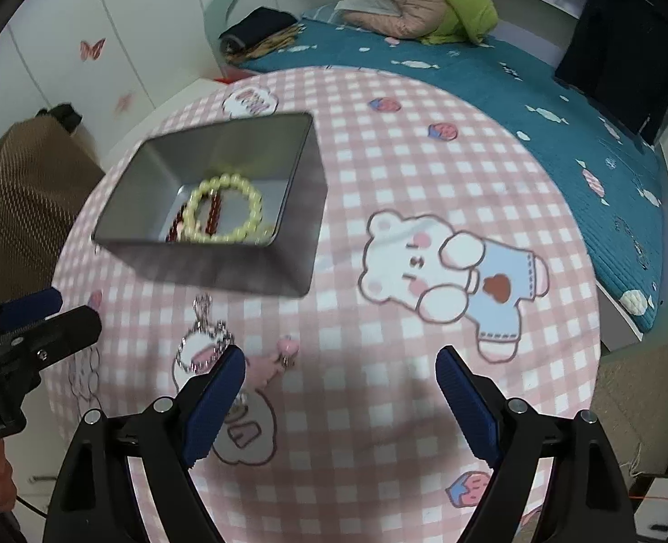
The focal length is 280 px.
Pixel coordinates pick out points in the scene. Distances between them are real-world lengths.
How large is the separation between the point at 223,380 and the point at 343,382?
0.08m

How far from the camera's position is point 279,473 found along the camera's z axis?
13.1 cm

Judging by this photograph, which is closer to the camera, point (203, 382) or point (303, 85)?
point (203, 382)

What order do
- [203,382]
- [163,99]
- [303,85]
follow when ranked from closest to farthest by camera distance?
1. [203,382]
2. [303,85]
3. [163,99]

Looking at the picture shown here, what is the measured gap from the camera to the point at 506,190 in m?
0.19

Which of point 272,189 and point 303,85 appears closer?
point 272,189

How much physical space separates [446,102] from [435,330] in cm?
23.8

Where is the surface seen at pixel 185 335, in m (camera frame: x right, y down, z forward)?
(-0.104, 0.044, 0.171)

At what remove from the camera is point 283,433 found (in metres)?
0.14

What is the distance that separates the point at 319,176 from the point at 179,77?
4.458 feet

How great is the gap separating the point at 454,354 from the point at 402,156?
0.557 feet

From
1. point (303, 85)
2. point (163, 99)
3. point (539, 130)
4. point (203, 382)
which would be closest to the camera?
point (203, 382)

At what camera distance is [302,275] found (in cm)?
15.7

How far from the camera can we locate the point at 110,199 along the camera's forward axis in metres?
0.14

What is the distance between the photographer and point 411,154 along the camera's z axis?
0.21 meters

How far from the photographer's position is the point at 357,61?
2.623 feet

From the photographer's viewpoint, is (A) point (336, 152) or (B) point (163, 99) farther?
(B) point (163, 99)

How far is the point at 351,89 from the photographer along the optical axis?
0.857ft

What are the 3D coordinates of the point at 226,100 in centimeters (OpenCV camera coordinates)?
(-13.8, -21.7, 28.7)

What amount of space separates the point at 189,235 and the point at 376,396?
6.67 inches

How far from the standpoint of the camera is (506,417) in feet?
0.21

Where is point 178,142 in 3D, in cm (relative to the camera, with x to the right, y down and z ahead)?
(-11.9, -9.8, 17.3)

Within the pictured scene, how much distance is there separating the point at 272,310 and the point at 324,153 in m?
0.14
